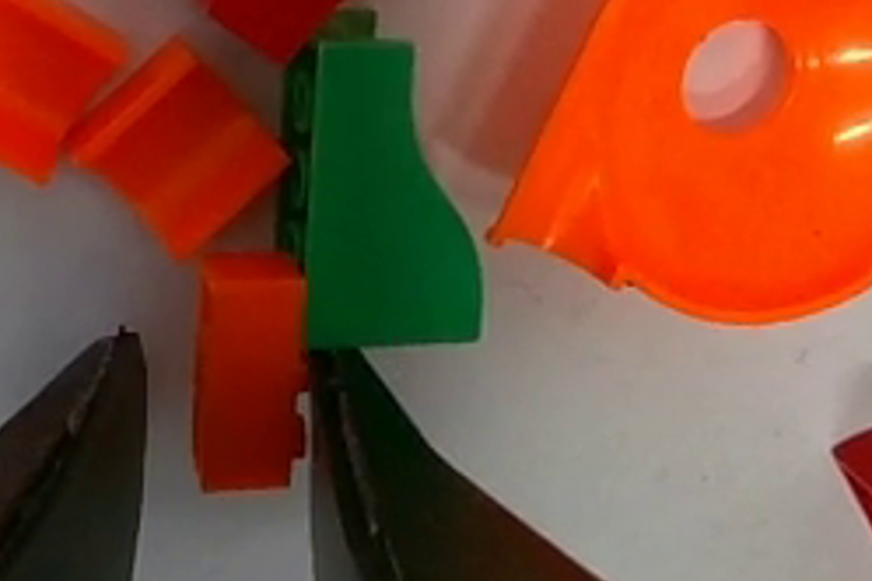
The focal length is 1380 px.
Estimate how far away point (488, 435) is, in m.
0.165
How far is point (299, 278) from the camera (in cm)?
13.7
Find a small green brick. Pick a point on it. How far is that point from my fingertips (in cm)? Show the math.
Where the fingertips would meet: pixel (221, 368), depth ≈ 14.9 cm
Small green brick: pixel (376, 232), depth ≈ 13.6 cm
Ahead = object depth - fingertip depth = 13.6 - 14.9 = -1.3 cm
Right of the fingertips ≈ 1.6 cm
Down from the fingertips ≈ -1.5 cm
Distance = √(ahead² + right² + down²) = √((-1.3)² + 1.6² + (-1.5)²) = 2.5 cm
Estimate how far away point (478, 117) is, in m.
0.150
